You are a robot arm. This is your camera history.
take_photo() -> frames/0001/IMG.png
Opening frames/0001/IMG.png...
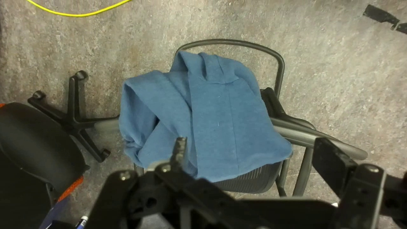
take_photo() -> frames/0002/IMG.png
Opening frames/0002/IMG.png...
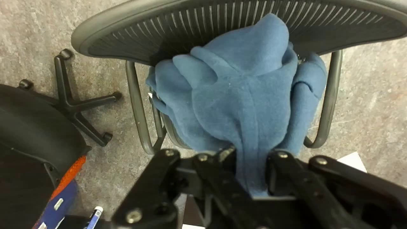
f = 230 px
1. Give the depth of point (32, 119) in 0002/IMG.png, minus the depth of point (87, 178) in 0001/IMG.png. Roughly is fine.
-3 ft
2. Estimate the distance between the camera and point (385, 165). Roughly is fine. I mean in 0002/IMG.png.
5 ft
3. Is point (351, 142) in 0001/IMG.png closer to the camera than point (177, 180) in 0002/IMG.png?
no
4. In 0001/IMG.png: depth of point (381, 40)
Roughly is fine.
4 ft
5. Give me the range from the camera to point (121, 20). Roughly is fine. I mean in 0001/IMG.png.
4 ft
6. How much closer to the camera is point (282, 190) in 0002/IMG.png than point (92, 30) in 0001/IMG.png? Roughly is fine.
4 ft
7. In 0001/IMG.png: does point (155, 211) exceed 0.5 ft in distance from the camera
no
